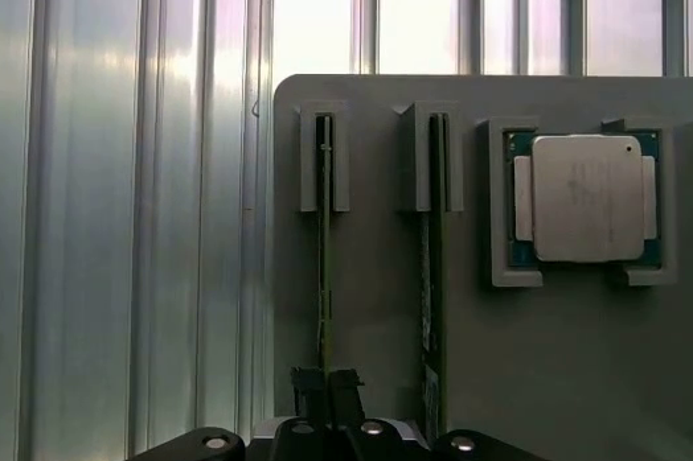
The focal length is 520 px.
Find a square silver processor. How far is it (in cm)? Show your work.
Location: (587, 204)
Endpoints: (588, 135), (588, 262)
Span in pixels = 262 - 135 = 127 px
Actual span: about 4.3 cm
Depth = focal length * actual span / span in pixels = 520 * 4.3 / 127 = 17.6 cm
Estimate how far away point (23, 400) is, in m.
0.19
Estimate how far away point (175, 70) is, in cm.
19.3
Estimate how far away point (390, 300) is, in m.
0.18
